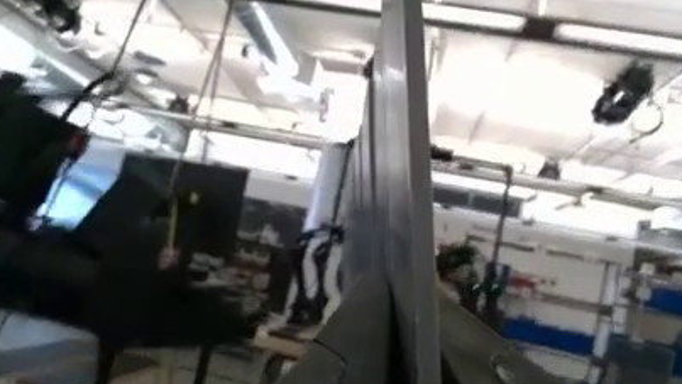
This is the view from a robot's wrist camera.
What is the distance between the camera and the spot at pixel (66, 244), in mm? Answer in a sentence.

Along the camera's viewing axis, the spot at pixel (66, 244) is 330mm out.

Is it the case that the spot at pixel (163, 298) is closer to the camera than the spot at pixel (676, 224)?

Yes

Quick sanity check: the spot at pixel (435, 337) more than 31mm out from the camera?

Yes

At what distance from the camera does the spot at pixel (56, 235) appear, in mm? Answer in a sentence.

The distance from the camera to the spot at pixel (56, 235) is 332mm.

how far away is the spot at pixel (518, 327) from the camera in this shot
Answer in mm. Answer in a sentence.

The spot at pixel (518, 327) has a depth from the camera of 5104mm.

